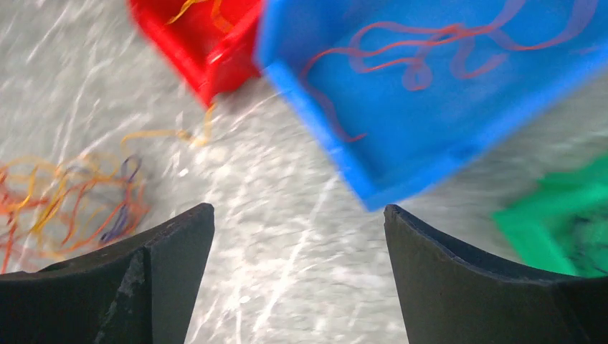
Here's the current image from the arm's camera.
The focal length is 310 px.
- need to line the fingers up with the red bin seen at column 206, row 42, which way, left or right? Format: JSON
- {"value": "left"}
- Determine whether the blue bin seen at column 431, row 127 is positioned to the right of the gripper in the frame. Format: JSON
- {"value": true}
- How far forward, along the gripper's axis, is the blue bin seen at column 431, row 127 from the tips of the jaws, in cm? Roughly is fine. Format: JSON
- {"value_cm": 12}
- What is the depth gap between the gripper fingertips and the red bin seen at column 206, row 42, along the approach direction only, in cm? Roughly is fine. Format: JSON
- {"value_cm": 21}
